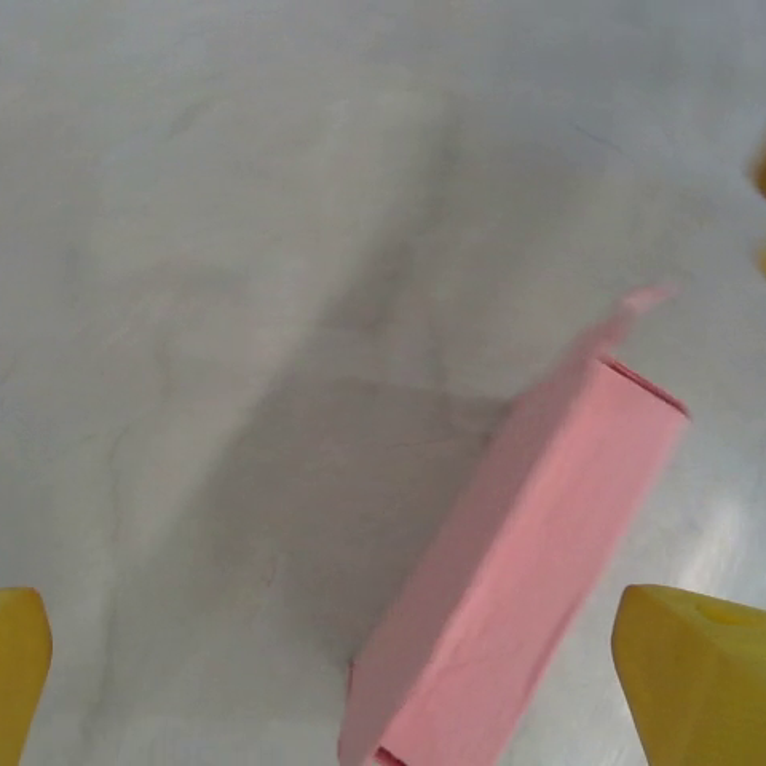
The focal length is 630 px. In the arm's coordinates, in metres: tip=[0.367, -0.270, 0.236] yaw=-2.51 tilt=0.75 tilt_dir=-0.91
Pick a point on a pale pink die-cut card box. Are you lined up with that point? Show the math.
Pale pink die-cut card box: at (449, 671)
Going straight down, the gripper lands at: (337, 588)
Error right in the picture ≈ 0.035 m
Error up in the picture ≈ -0.022 m
Picture right, in the arm's axes = (cos(yaw), sin(yaw)) = (cos(-2.51), sin(-2.51)) = (-0.807, -0.590)
Picture up, in the arm's axes = (-sin(yaw), cos(yaw)) = (0.590, -0.807)
Move = error right × picture right + error up × picture up = 0.035 × (-0.807, -0.590) + (-0.022) × (0.590, -0.807) = (-0.041, -0.003) m
Target = tip + move = (0.367, -0.270) + (-0.041, -0.003) = (0.326, -0.273) m
Distance to move = √((-0.041)² + (-0.003)²) = 0.041 m
Lined up (within 0.02 m)? 0.041 ≥ 0.02, so no
